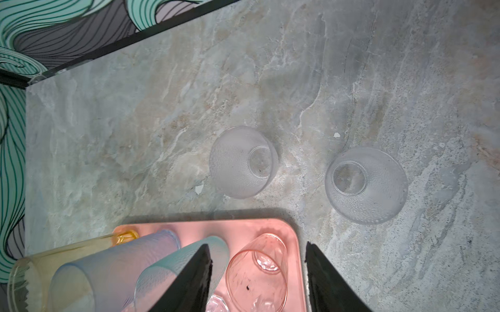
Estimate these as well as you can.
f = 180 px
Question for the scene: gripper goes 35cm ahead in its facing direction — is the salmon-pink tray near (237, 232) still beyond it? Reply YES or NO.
NO
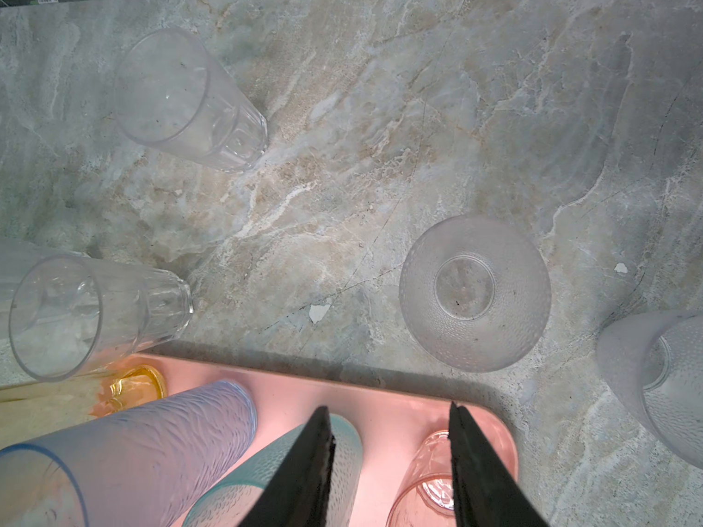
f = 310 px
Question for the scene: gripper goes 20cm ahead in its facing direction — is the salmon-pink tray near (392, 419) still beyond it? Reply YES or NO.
NO
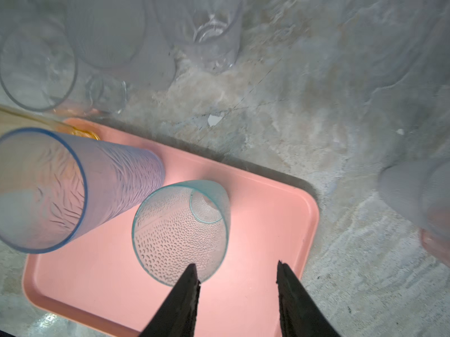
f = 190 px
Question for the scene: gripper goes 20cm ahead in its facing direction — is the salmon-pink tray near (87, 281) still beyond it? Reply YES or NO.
NO
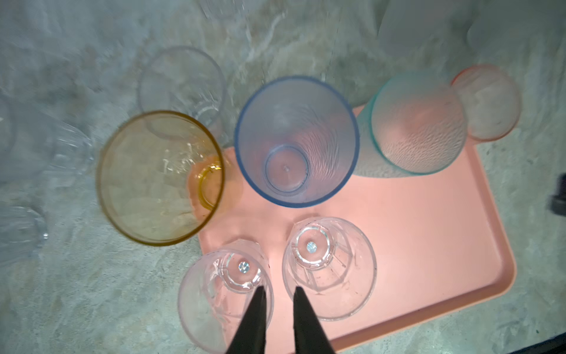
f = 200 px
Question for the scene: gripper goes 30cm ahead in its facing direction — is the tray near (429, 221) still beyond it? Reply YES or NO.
NO
